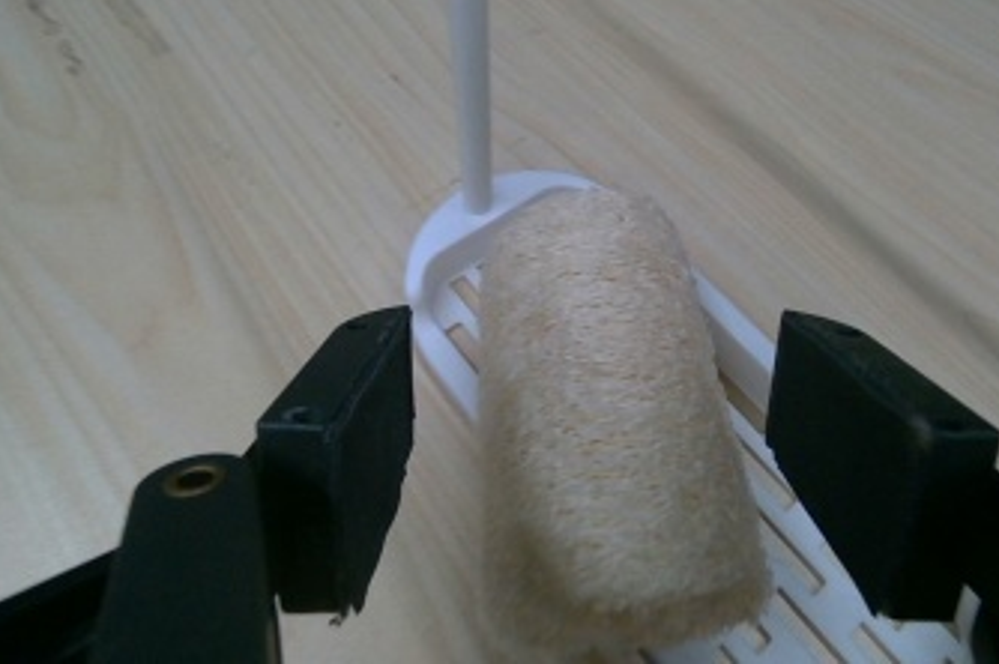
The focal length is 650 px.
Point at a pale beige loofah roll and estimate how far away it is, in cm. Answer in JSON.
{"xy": [623, 551], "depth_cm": 10.0}
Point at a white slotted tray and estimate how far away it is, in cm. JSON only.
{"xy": [818, 626], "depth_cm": 13.8}
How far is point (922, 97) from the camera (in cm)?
22.0
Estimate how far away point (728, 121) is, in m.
0.211
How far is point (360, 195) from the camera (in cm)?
19.0
